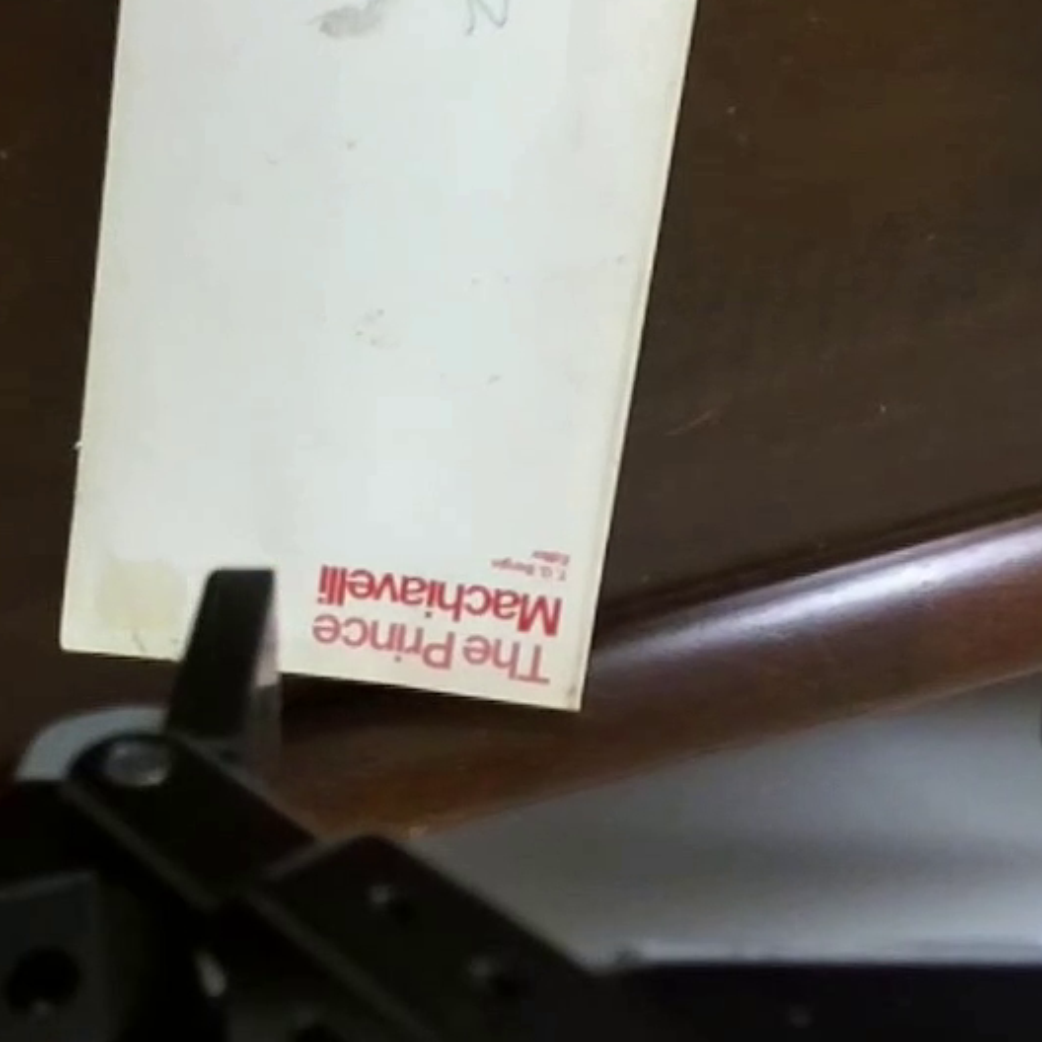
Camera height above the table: 13.4 inches
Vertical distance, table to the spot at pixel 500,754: 1.0 inches
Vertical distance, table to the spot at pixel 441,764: 1.0 inches
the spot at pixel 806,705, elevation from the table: 1.0 inches
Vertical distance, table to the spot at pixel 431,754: 0.9 inches
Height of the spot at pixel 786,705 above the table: 1.0 inches
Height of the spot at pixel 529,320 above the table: 0.7 inches
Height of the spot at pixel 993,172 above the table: 0.0 inches
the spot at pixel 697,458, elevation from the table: 0.0 inches
